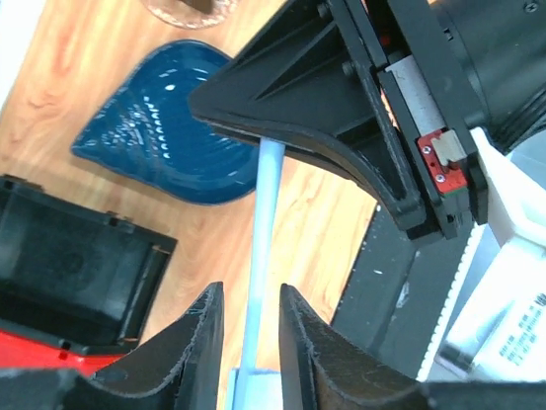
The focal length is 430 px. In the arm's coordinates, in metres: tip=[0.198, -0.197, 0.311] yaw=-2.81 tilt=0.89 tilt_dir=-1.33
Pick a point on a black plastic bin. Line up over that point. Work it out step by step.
Black plastic bin: pixel (47, 269)
Where the gripper would land: (217, 254)
Error right in the image ≈ -0.170 m
Error up in the image ≈ -0.015 m
Image right, in the arm's axes = (cos(yaw), sin(yaw)) = (cos(-2.81), sin(-2.81)) = (-0.946, -0.326)
Image up, in the arm's axes = (-sin(yaw), cos(yaw)) = (0.326, -0.946)
Move = error right * image right + error up * image up = -0.170 * (-0.946, -0.326) + (-0.015) * (0.326, -0.946) = (0.156, 0.070) m
New position = tip + move = (0.198, -0.197) + (0.156, 0.070) = (0.354, -0.127) m
Length of the move = sqrt(0.156^2 + 0.070^2) = 0.171 m
Lined up before moving (within 0.02 m)? 0.171 >= 0.02, so no
